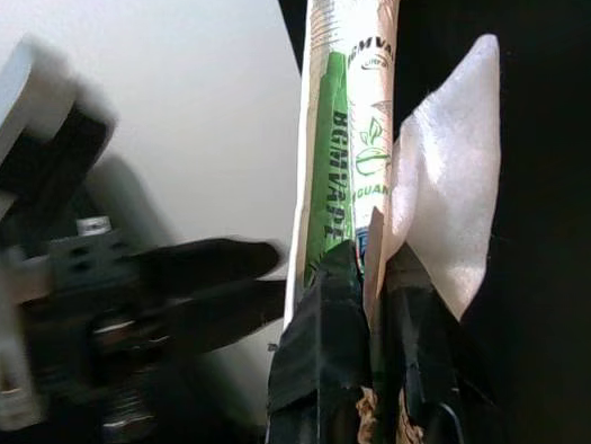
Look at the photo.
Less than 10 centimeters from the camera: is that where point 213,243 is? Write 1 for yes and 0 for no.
0

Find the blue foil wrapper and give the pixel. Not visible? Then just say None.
None

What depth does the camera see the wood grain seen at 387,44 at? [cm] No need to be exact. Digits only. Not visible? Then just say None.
None

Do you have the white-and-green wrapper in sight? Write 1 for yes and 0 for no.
1

